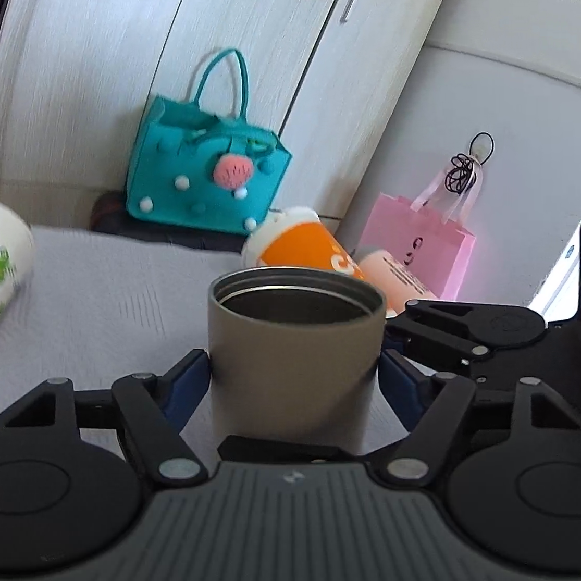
Q1. Would a gripper entering from the right border of the photo reach the pink gift bag at x=420, y=234 sooner than one entering from the left border?
[A] no
[B] yes
A1. [B]

Q2. Should a rope on the teal felt bag at x=200, y=170 be pulled rightwards to centre it in the frame?
[A] no
[B] yes
A2. [B]

